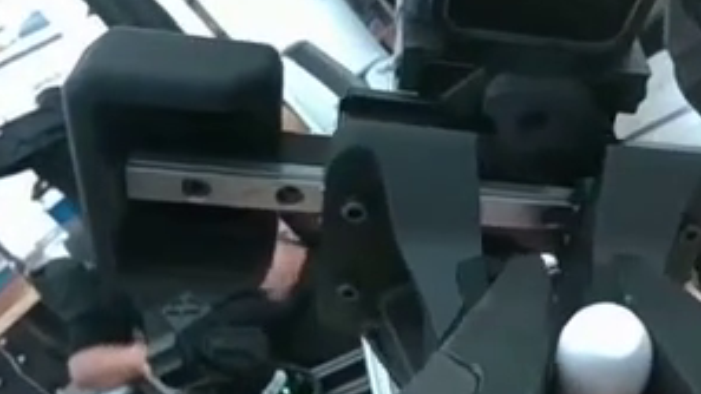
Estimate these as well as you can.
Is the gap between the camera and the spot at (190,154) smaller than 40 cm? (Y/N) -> Y.
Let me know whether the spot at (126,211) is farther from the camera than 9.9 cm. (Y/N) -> Y.
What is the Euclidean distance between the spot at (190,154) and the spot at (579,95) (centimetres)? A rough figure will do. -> It comes to 9 cm.
